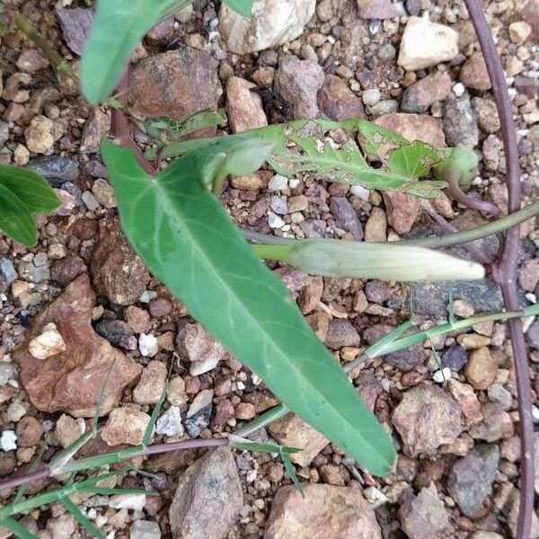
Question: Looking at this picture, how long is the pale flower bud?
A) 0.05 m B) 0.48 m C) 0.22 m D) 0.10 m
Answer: A

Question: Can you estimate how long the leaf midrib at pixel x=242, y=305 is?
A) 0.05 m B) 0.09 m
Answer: B

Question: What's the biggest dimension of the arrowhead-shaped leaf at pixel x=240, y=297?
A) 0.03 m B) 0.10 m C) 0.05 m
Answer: B

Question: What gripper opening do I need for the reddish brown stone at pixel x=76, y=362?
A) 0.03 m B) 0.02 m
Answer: A

